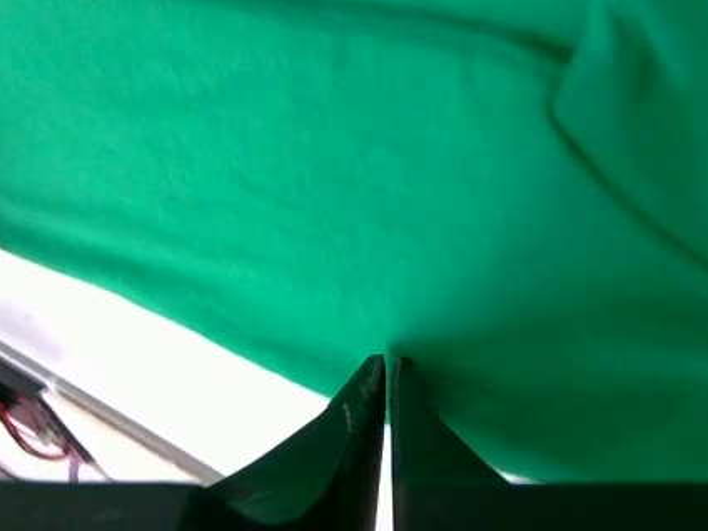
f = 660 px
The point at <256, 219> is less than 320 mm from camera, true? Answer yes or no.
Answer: yes
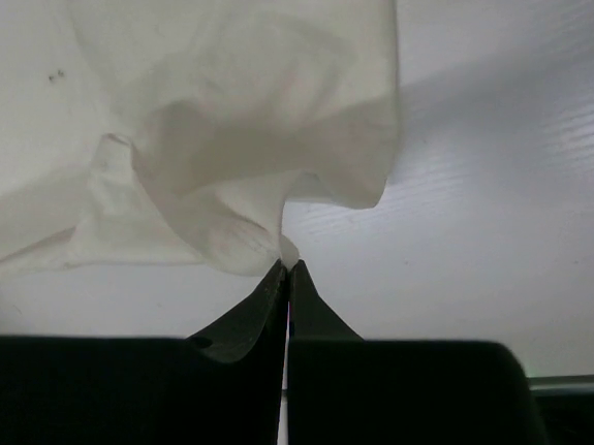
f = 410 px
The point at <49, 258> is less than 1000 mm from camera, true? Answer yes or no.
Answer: yes
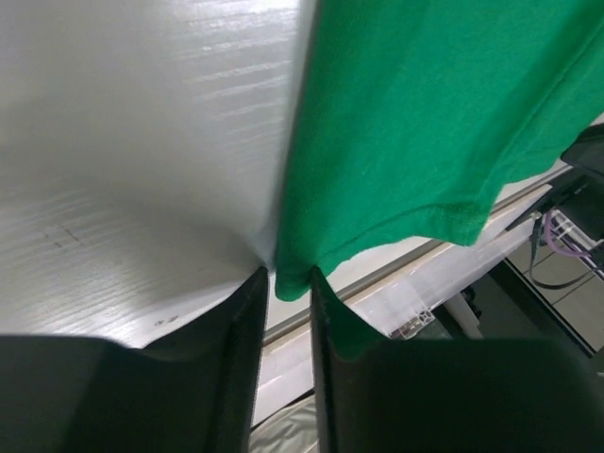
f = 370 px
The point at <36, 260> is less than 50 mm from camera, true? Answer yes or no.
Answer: no
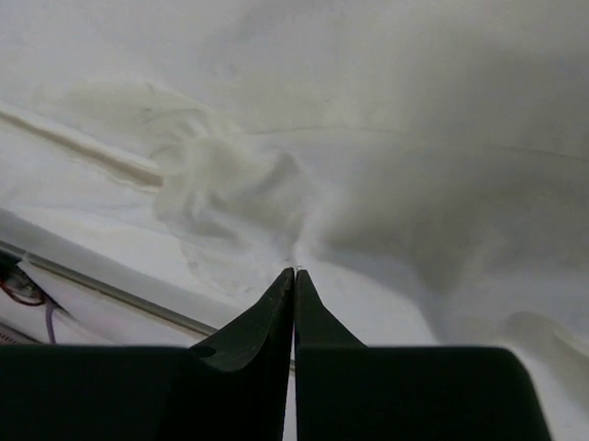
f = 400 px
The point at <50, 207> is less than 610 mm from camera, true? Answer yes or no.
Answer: yes
